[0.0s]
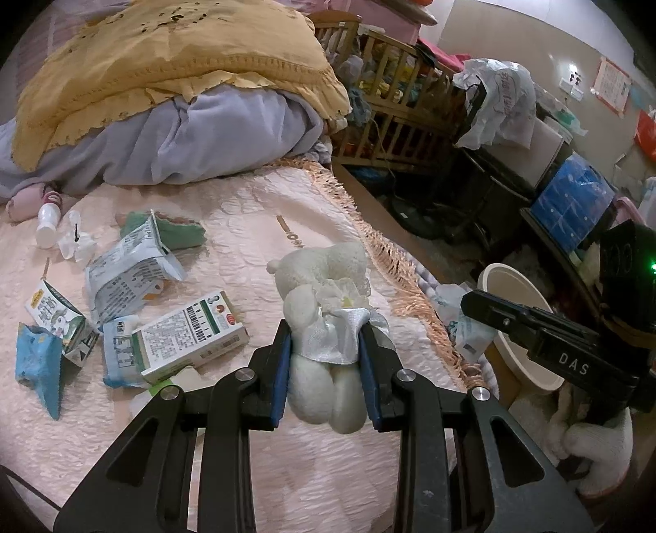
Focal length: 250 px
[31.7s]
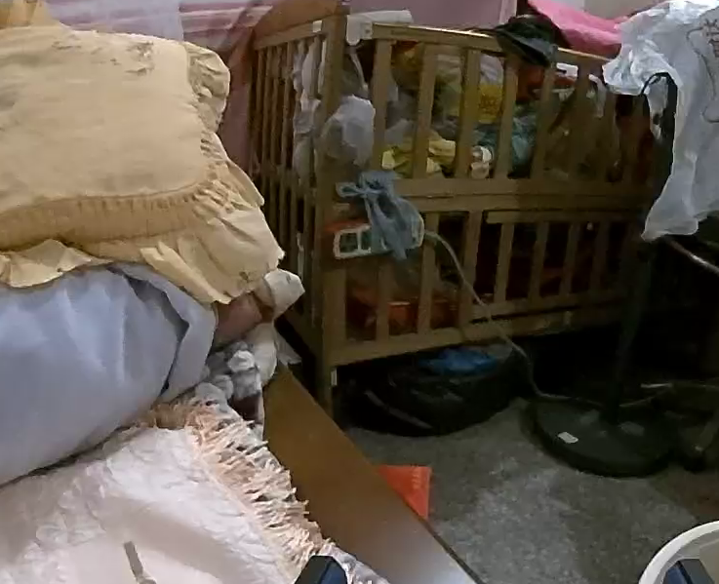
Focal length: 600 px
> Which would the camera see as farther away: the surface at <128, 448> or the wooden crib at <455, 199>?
The wooden crib at <455, 199> sits farther back.
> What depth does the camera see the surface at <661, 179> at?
Estimated at 0.981m.
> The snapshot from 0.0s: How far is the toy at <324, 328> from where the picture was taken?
That's 0.104m.
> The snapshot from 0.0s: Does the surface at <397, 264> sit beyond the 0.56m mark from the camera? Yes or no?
No
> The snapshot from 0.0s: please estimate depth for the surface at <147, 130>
The camera is 0.261m from the surface at <147, 130>.
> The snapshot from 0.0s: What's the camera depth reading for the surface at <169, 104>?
It's 0.261m away.
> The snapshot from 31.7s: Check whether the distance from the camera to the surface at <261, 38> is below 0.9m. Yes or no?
No
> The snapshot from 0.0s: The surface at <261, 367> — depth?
Maybe 0.084m.
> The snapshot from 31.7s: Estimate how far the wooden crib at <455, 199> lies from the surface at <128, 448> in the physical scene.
Around 0.838m.
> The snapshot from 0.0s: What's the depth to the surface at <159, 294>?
It's 0.234m away.
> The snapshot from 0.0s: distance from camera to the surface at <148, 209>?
Maybe 0.302m.
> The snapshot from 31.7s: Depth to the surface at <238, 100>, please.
Maybe 1.489m.
